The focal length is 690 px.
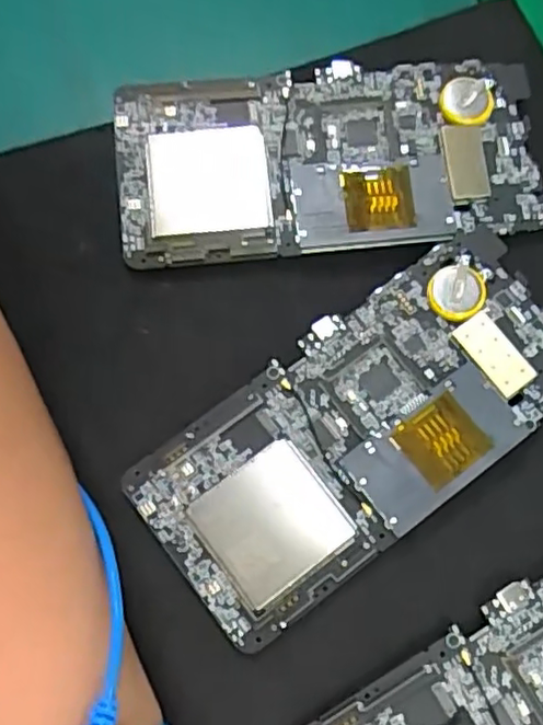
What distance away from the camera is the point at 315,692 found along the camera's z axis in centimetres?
21.1

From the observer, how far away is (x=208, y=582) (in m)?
0.222

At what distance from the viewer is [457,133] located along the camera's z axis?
262mm

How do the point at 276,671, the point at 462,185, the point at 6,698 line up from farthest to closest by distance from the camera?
1. the point at 462,185
2. the point at 276,671
3. the point at 6,698

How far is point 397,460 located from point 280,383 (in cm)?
4.8

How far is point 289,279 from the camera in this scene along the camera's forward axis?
0.255 m

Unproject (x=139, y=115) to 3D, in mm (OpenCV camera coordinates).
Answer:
(-47, -90, 276)

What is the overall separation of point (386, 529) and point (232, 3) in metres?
0.556

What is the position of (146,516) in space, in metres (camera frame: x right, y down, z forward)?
(-0.041, 0.051, 0.232)

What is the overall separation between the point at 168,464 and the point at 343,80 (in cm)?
15.7

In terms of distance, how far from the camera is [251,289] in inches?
10.06

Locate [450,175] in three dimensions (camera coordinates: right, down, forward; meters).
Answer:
(0.066, -0.068, 0.255)

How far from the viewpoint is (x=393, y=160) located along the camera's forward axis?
0.262 metres

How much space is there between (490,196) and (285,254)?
0.259 ft

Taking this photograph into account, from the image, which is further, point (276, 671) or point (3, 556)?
point (276, 671)

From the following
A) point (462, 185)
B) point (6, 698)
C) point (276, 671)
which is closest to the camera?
point (6, 698)

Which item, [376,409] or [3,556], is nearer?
[3,556]

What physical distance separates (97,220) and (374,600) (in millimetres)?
165

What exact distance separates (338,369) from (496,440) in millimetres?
59

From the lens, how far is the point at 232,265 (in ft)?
0.844

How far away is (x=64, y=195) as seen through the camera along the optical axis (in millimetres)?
268

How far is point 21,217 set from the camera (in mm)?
262
